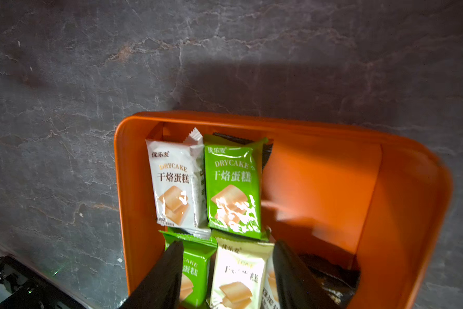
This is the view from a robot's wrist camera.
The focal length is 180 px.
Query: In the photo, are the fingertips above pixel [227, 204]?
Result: No.
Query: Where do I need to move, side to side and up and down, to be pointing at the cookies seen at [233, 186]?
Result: Move 0.5 centimeters right and 0.5 centimeters up to align with the cookies seen at [233, 186].
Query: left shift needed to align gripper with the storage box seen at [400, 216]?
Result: no
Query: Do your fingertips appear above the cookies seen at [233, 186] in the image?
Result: No.
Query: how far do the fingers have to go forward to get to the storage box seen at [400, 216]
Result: That'd be 1.3 centimeters.
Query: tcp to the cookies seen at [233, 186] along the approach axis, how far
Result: It's 5.0 centimeters.
